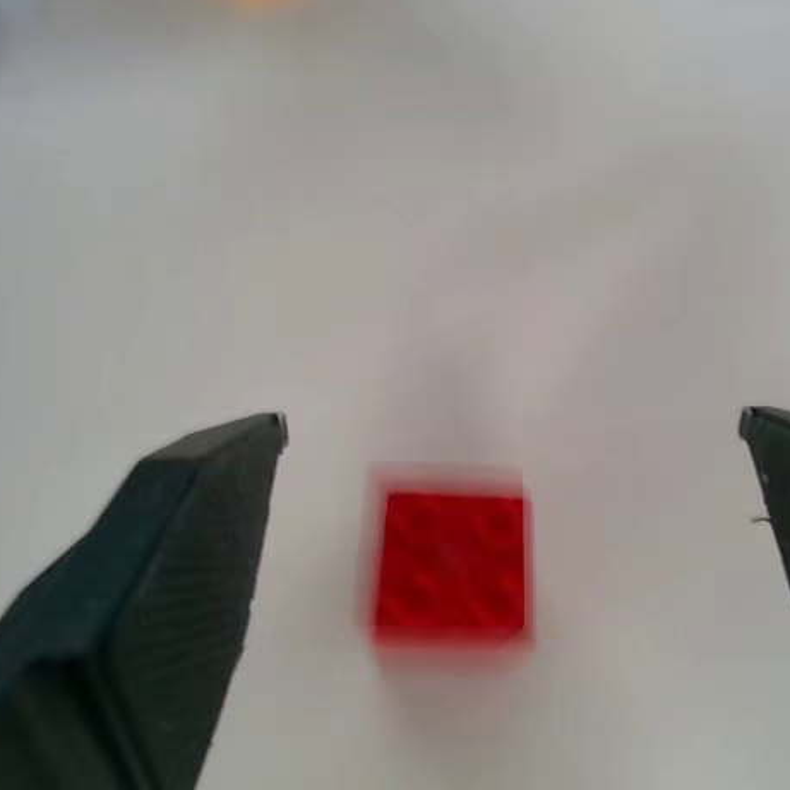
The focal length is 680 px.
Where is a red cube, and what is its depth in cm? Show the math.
Location: (451, 588)
Opposite edges: (451, 489), (451, 646)
Size in the image = 646 - 489 = 157 px
Actual size ≈ 2.9 cm
Depth = focal length × actual size / size in the image = 680 × 2.9 / 157 = 12.6 cm
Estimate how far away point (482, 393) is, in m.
0.18
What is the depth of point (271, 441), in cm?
9.6
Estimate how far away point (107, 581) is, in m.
0.06
